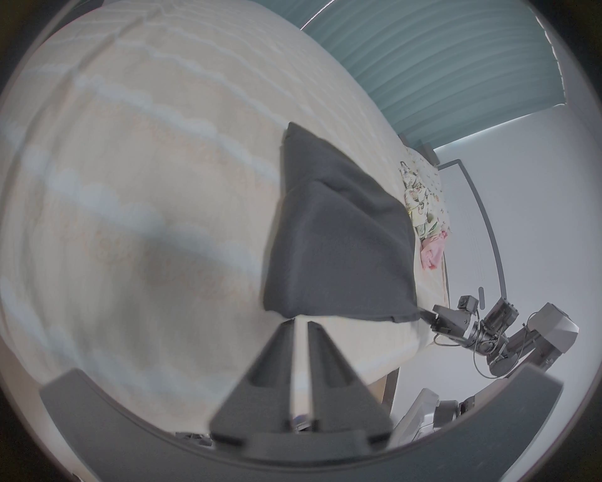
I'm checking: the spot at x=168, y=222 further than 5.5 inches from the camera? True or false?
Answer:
false
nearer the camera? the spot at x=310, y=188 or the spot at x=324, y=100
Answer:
the spot at x=310, y=188
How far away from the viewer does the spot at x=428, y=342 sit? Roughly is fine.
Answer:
16 inches
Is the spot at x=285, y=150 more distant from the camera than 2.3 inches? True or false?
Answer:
true
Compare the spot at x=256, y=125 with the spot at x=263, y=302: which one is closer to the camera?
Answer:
the spot at x=263, y=302
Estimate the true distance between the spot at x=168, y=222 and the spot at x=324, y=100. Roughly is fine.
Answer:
13 inches
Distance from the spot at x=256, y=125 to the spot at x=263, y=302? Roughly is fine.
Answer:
6 inches
